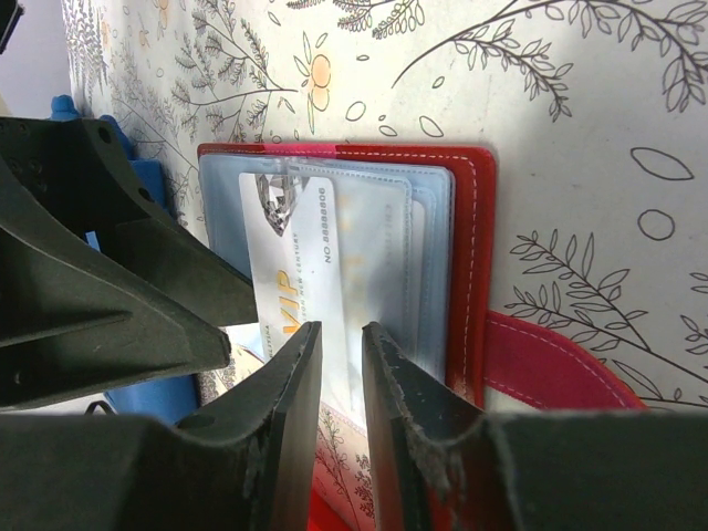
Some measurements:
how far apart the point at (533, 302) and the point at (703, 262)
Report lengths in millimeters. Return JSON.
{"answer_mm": 36}
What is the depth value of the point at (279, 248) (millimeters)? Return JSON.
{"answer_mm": 179}
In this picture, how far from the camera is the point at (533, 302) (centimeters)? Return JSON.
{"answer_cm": 11.5}
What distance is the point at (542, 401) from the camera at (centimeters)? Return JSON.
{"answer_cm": 11.6}
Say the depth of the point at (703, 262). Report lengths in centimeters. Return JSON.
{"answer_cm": 8.7}
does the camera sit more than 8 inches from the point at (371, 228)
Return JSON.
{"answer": false}
